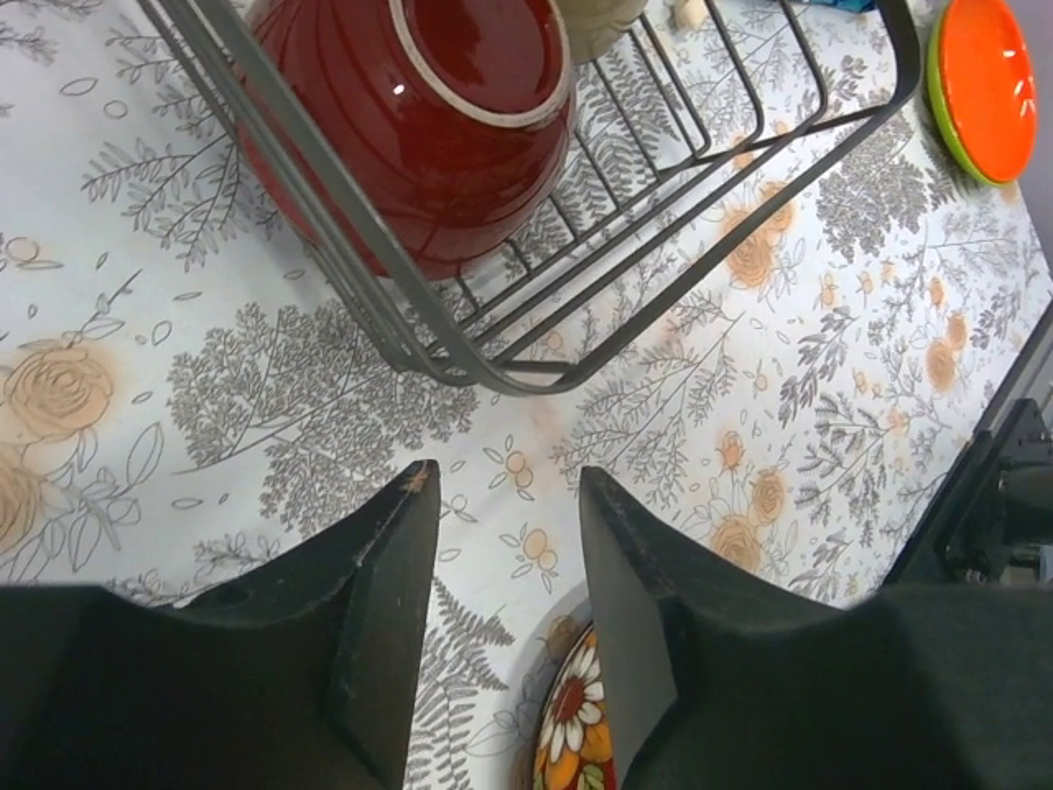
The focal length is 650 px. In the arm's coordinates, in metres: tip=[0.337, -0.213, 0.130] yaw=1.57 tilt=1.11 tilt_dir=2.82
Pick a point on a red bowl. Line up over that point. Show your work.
Red bowl: at (440, 99)
Where the gripper would land: (356, 484)
Error right in the picture ~ -0.012 m (as if seen from straight overhead; perspective puts the point's pixel right of the landing spot)
Error up in the picture ~ 0.100 m
Picture right, in the arm's axes = (cos(yaw), sin(yaw)) = (cos(1.57), sin(1.57)) = (0.001, 1.000)
Picture up, in the arm's axes = (-sin(yaw), cos(yaw)) = (-1.000, 0.001)
Move = error right * picture right + error up * picture up = -0.012 * (0.001, 1.000) + 0.100 * (-1.000, 0.001) = (-0.100, -0.012) m
Target = tip + move = (0.337, -0.213) + (-0.100, -0.012) = (0.237, -0.225) m
Length of the move = sqrt((-0.100)**2 + (-0.012)**2) = 0.101 m
Already lined up (within 0.02 m)? 0.101 >= 0.02, so no
